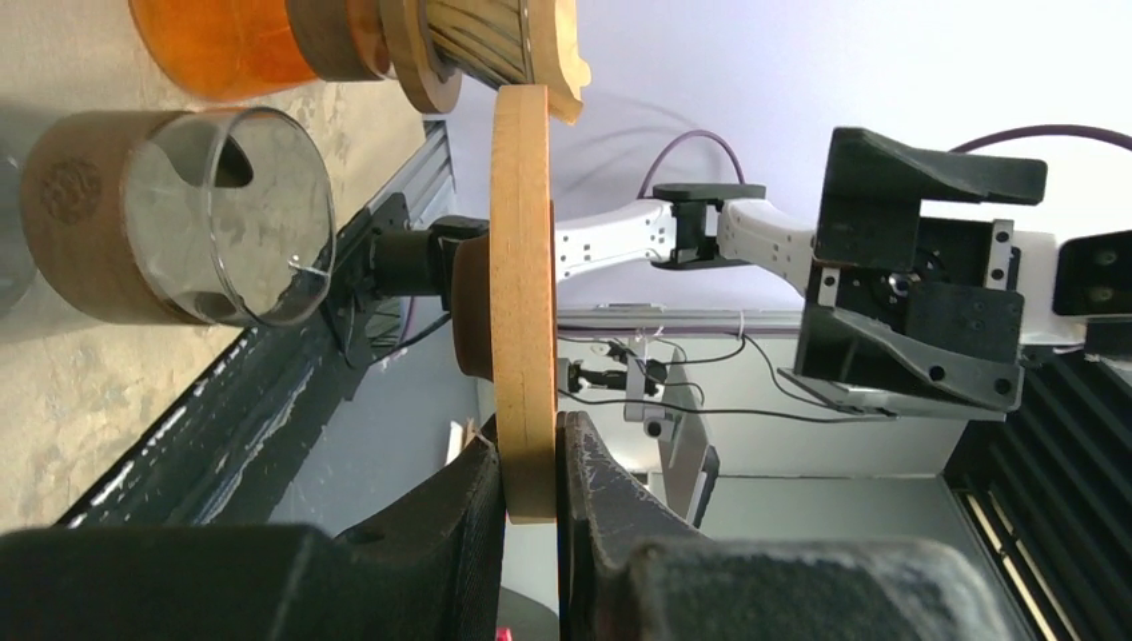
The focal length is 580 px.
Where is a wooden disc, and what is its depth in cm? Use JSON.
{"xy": [525, 346], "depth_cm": 10.9}
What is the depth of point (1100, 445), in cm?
230.5
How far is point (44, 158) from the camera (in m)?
0.159
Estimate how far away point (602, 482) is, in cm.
9.7
